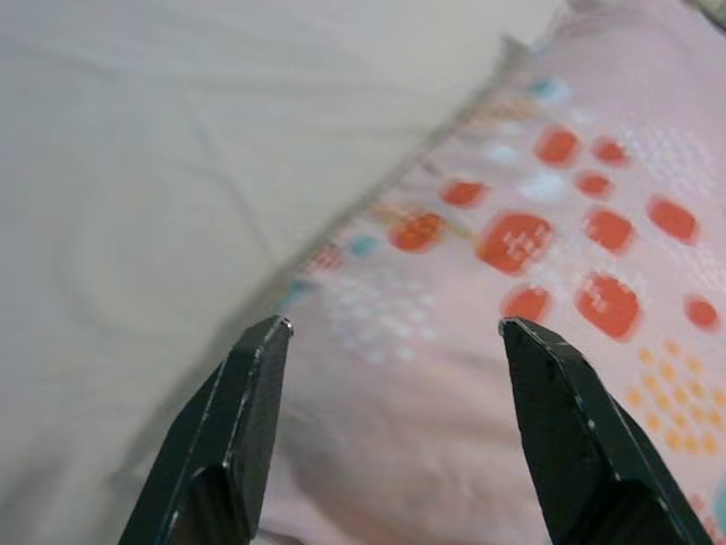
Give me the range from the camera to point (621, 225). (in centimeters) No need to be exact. About 31 centimeters.
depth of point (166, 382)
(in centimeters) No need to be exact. About 35 centimeters.
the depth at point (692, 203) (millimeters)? About 319 millimeters.
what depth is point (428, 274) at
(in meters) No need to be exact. About 0.29 meters.
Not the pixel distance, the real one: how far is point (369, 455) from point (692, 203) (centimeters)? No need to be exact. About 28 centimeters.
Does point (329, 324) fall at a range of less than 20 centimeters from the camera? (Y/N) N.
